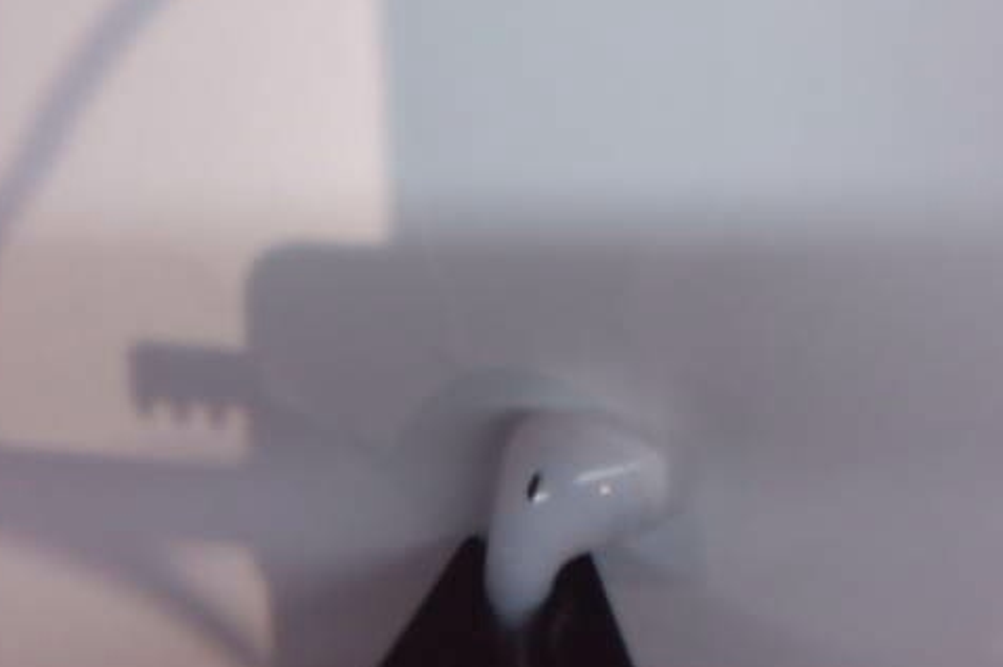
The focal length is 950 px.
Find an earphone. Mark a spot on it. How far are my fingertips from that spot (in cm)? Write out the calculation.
Where the fingertips would meet: pixel (529, 580), depth ≈ 9.6 cm
Earphone: pixel (563, 493), depth ≈ 9.0 cm
Ahead = object depth - fingertip depth = 9.0 - 9.6 = -0.6 cm
Right of the fingertips ≈ 0.4 cm
Down from the fingertips ≈ -1.0 cm
Total distance = √(ahead² + right² + down²) = √((-0.6)² + 0.4² + (-1.0)²) = 1.2 cm
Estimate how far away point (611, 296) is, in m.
0.10
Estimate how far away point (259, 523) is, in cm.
10.8
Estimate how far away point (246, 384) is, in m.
0.10
